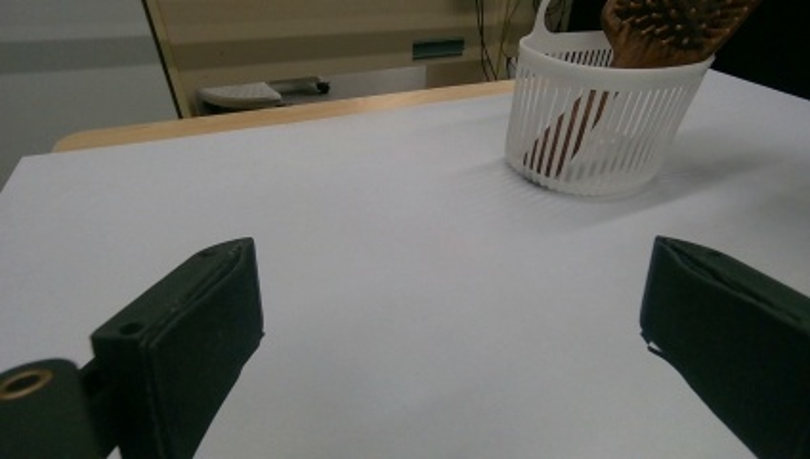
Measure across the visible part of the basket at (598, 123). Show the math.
Real size ≈ 11.8 cm
Opposite edges: (514, 82), (673, 137)
Apparent size = sqrt((673 - 514)^2 + (137 - 82)^2) = 168 px
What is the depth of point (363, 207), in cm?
28.7
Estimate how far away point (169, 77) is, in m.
1.199
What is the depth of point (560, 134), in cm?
28.2
